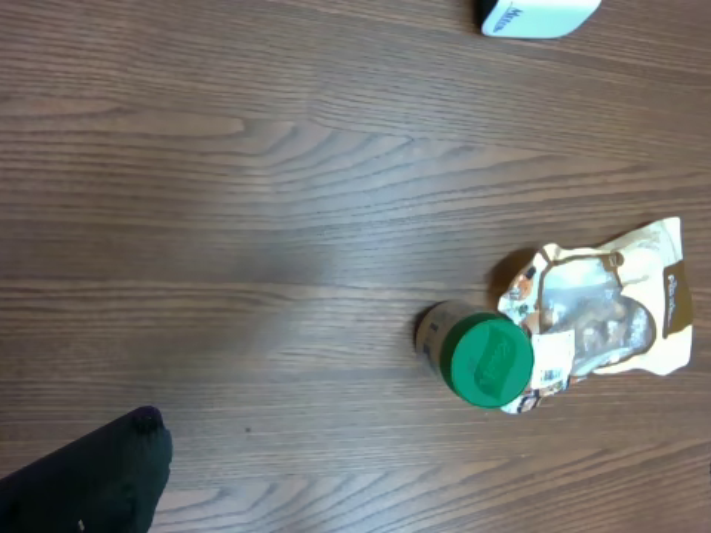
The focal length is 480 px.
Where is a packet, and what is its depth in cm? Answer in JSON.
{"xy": [597, 301], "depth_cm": 44.4}
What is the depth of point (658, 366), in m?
0.478
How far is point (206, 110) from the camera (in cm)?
35.0
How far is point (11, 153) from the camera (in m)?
0.318
